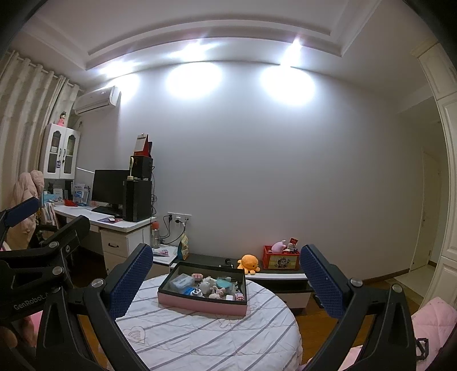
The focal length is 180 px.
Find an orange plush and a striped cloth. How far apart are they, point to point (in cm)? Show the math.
Orange plush: pixel (248, 263), depth: about 137.4 cm
Striped cloth: pixel (168, 338), depth: about 32.1 cm
Gap across the image: about 38.8 cm
Depth gap = 137.4 - 32.1 = 105.3 cm
Straight-line distance = sqrt(gap across the image^2 + depth gap^2) = sqrt(38.8^2 + 105.3^2) = 112.2 cm
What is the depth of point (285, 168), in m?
1.628
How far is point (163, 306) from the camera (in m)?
0.452
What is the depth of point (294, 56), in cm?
139.0
